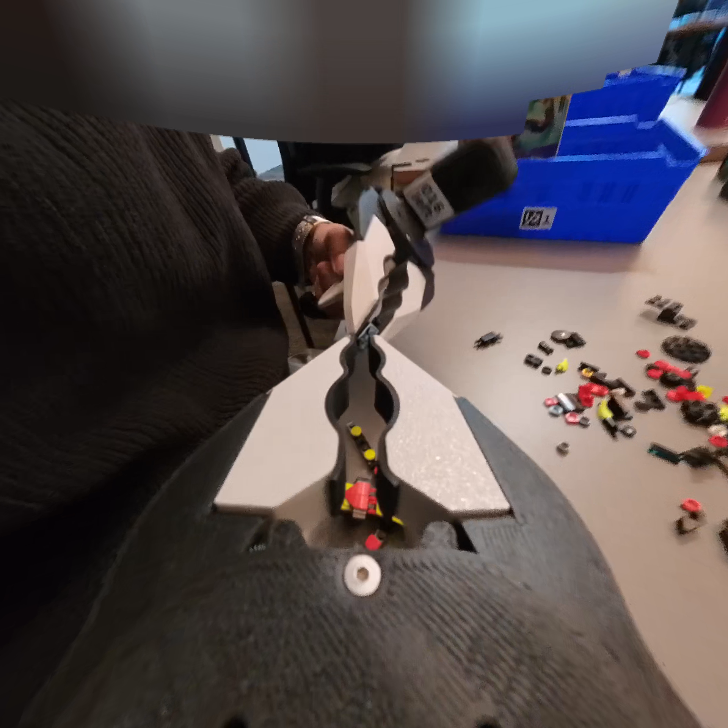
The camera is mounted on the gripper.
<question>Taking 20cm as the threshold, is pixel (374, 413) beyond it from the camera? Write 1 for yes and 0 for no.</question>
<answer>1</answer>
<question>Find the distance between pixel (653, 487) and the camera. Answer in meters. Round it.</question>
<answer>About 0.20m.</answer>
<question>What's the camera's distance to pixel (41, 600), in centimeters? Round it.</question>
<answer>About 15cm from the camera.</answer>
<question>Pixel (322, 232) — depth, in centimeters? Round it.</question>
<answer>Looks like 27cm.</answer>
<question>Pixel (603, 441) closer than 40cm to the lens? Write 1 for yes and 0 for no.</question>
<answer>1</answer>
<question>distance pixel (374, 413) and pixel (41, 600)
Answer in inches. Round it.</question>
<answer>roughly 8in</answer>
